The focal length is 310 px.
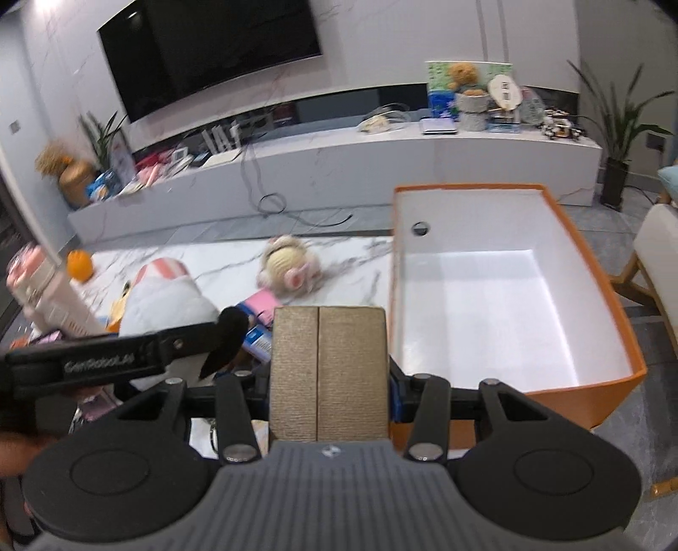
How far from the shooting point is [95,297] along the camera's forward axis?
1.951ft

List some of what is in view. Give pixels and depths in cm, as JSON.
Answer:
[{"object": "crochet plush", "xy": [288, 264], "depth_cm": 41.6}, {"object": "open orange storage box", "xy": [563, 407], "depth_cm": 17.7}, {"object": "tan block-shaped box", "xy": [328, 373], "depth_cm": 9.9}]

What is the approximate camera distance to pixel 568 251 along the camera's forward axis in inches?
11.46

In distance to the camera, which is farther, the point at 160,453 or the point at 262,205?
the point at 262,205

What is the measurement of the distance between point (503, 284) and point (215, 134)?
5.123 ft

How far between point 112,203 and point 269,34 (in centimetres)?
141.9

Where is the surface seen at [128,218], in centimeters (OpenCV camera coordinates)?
(-133.0, -43.6, 171.3)

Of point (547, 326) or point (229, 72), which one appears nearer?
point (547, 326)

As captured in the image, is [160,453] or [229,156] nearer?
[160,453]

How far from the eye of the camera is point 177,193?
152.1 centimetres

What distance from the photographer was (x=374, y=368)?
100 millimetres

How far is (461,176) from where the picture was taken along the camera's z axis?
1.193 m

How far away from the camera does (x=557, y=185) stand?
1.087 m

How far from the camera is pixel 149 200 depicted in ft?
5.186

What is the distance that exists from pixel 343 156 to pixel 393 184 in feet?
0.789

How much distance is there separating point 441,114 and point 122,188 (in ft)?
6.365

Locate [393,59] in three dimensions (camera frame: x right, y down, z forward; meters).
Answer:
(0.259, -0.993, 1.112)

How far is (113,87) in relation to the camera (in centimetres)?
126.9
